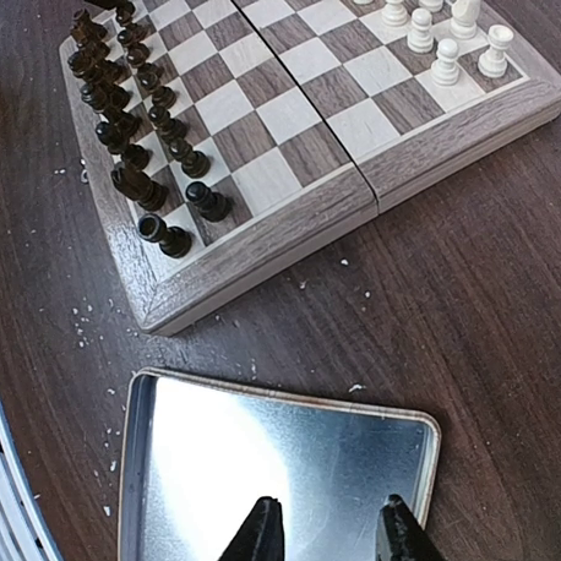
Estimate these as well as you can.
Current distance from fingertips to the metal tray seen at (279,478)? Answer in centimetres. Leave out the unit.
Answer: 12.4
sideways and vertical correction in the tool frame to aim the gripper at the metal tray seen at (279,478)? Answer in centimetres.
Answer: left: 2.4 and down: 8.6
